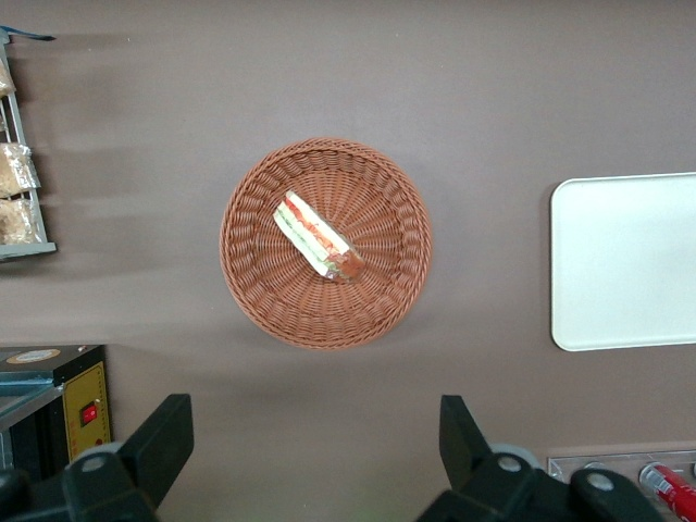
How much approach distance remains between the fingertips and the sandwich near (315, 237)?
A: 38.2 centimeters
B: 58.1 centimeters
C: 16.6 centimeters
D: 25.2 centimeters

A

Checking alignment with the sandwich near (315, 237): does the arm go left or right?
A: right
B: left

B

